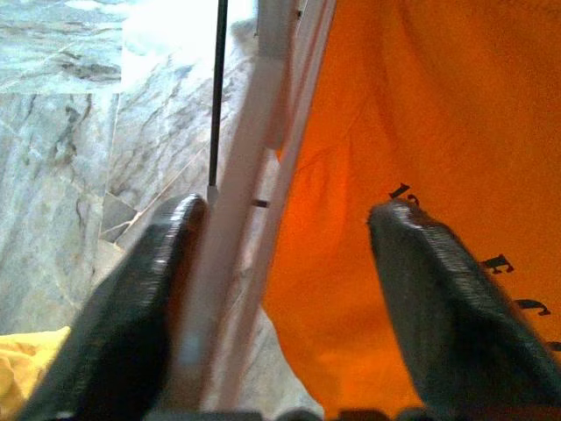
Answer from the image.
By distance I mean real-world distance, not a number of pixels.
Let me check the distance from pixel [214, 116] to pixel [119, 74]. Approximately 499 mm.
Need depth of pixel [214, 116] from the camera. Maybe 731 mm.
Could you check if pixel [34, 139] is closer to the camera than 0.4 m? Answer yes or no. No
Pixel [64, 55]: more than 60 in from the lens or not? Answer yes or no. No
